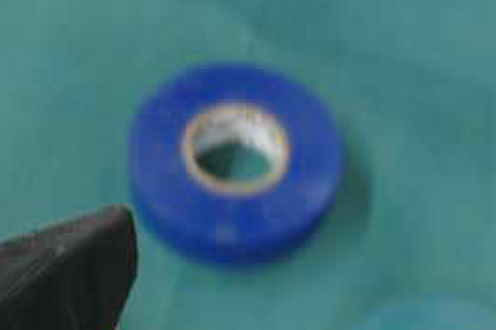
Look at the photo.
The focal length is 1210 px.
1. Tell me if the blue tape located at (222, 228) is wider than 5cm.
Yes
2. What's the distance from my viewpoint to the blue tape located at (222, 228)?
0.394m
